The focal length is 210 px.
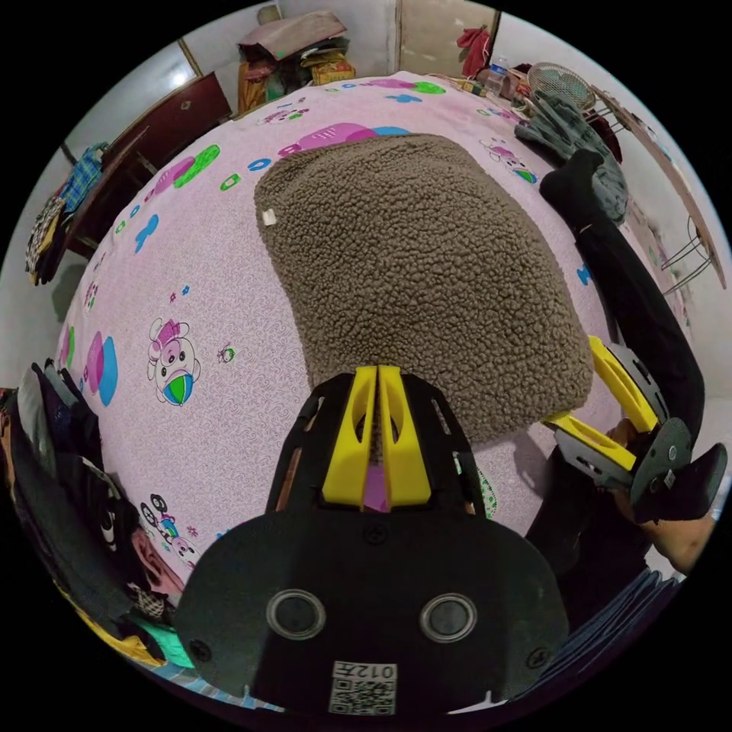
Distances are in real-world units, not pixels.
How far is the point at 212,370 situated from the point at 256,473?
5.06 inches

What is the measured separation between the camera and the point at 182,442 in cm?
20.7

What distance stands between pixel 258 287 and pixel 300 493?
0.750 ft

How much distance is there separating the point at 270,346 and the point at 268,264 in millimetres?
98

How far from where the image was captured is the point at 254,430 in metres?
0.207

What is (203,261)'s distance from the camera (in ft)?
0.715

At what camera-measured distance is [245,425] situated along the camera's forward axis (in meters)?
0.207

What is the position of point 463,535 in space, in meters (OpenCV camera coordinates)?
(0.026, 0.045, 0.045)

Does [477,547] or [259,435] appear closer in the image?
[477,547]

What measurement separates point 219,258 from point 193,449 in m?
0.247

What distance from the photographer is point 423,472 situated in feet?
0.225

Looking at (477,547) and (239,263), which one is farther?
(239,263)

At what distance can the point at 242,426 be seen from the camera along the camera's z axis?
0.207 meters

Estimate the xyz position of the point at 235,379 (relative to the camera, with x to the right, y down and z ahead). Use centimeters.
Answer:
(-14.4, 0.9, 21.0)

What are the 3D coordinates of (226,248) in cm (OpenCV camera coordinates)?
(-18.5, -16.0, 21.8)

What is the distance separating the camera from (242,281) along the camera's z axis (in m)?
0.215

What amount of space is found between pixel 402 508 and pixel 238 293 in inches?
10.29

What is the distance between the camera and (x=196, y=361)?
8.32 inches

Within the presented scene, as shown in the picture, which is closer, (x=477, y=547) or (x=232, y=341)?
(x=477, y=547)

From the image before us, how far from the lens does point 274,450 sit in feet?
0.673

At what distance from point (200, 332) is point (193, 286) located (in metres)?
0.071
